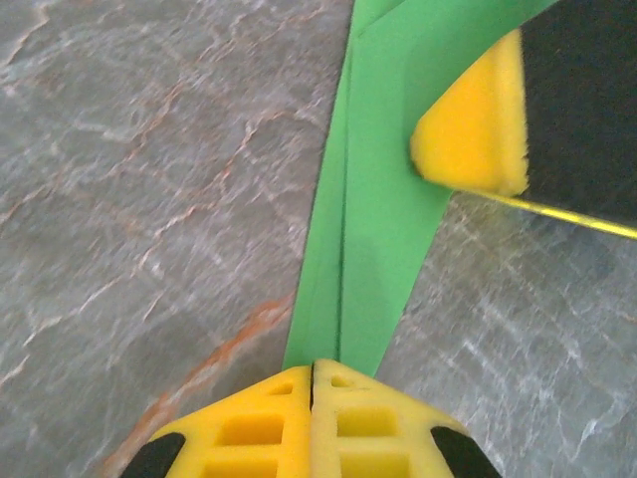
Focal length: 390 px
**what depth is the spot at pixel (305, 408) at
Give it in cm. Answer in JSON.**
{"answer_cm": 7.0}

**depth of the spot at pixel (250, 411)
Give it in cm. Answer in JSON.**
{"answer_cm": 7.2}

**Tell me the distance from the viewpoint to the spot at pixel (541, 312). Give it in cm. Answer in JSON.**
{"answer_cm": 11.8}

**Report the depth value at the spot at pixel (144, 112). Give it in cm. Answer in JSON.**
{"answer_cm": 10.0}

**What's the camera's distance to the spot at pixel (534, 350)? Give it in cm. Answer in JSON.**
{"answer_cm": 11.4}

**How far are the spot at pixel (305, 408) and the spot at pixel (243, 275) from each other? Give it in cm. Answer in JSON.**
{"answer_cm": 3.8}

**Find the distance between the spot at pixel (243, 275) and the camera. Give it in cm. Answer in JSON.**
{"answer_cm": 9.7}

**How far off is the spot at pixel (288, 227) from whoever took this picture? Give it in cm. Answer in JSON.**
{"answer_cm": 10.3}

